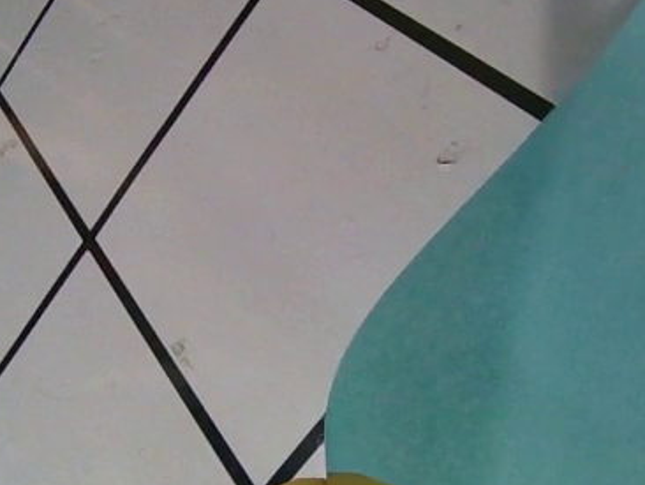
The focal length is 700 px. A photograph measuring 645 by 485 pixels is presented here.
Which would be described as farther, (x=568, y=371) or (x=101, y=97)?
(x=101, y=97)

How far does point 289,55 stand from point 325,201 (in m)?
0.044

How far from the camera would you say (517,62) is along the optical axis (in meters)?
0.141

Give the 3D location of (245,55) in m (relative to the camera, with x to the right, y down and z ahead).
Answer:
(-0.021, -0.050, 0.189)

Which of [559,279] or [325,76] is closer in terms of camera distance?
[559,279]

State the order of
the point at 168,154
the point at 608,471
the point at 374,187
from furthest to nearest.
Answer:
the point at 168,154 → the point at 374,187 → the point at 608,471

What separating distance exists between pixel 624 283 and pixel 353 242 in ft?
0.190

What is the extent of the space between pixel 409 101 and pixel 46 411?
13.5cm

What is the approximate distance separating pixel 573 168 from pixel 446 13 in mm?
51

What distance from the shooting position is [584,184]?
4.84 inches

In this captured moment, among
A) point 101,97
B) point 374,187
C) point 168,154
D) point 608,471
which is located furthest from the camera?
point 101,97

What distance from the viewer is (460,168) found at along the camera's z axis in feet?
0.467

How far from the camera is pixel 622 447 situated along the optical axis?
0.108m

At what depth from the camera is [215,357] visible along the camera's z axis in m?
0.167

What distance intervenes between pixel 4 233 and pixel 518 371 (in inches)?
7.34

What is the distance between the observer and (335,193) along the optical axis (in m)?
0.159

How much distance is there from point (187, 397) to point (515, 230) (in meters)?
0.089

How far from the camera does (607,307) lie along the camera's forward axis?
0.378 feet

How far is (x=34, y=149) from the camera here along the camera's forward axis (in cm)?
24.0

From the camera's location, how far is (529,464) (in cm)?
11.6

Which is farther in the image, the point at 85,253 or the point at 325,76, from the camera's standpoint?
the point at 85,253

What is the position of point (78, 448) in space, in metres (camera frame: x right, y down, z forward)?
(-0.066, 0.056, 0.187)

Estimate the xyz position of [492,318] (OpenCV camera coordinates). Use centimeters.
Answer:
(3.1, 1.4, 12.6)
